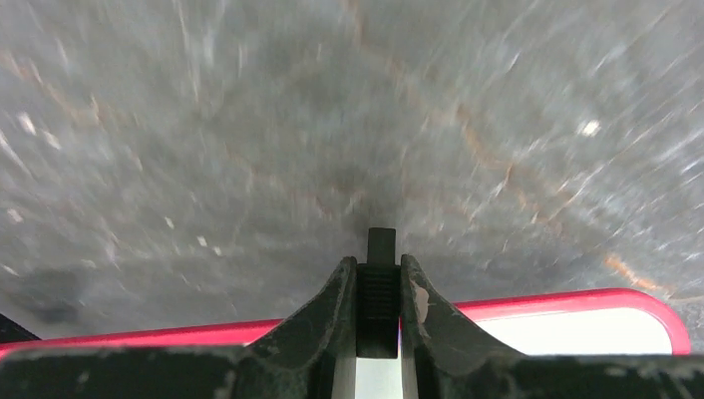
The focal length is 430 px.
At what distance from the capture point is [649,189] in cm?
14.2

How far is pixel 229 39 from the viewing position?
99 millimetres

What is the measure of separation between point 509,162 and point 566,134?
0.060 ft

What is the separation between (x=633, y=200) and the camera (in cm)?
14.6

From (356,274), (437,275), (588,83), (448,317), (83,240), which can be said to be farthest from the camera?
(437,275)

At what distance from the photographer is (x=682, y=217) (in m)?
0.15

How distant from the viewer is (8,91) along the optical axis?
108mm

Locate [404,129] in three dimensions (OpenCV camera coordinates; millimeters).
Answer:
(15, -19, 119)

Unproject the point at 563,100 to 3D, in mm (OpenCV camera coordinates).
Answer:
(57, -27, 113)

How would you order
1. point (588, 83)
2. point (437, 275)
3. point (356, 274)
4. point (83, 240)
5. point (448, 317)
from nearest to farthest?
point (448, 317)
point (588, 83)
point (356, 274)
point (83, 240)
point (437, 275)

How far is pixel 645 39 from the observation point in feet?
0.33

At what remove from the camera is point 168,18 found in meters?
0.10

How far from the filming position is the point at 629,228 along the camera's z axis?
16.0 centimetres

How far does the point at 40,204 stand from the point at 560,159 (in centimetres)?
16.2

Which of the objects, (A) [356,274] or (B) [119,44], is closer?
(B) [119,44]

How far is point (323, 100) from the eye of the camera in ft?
0.36

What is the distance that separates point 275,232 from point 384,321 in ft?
0.17

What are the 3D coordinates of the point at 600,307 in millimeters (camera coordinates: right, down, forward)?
(88, 38, 145)

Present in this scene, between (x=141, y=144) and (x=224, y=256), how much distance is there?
0.06 meters

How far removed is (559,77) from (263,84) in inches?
2.94

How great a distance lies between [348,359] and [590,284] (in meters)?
0.14

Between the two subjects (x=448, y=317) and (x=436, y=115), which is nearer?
(x=448, y=317)
